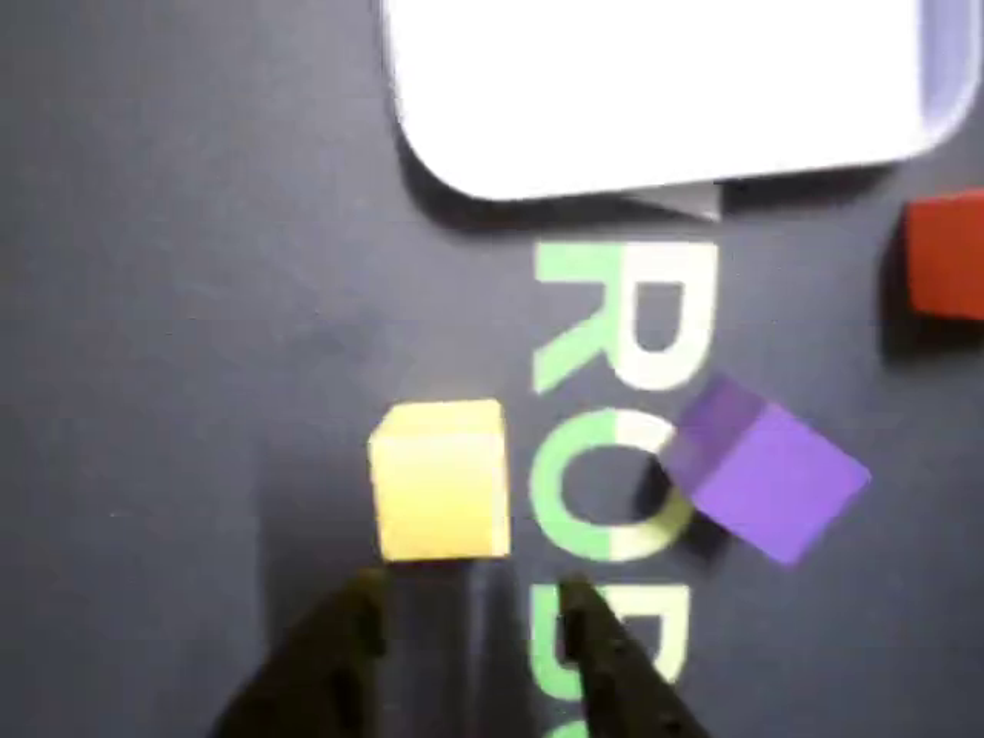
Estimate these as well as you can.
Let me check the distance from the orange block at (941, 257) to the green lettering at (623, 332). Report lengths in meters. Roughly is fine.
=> 0.08 m
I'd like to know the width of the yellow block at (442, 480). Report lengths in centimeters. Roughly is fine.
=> 3 cm
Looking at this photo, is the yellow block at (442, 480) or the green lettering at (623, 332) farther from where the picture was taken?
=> the green lettering
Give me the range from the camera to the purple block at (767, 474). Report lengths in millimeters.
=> 117 mm
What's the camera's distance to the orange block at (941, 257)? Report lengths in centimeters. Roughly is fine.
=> 13 cm
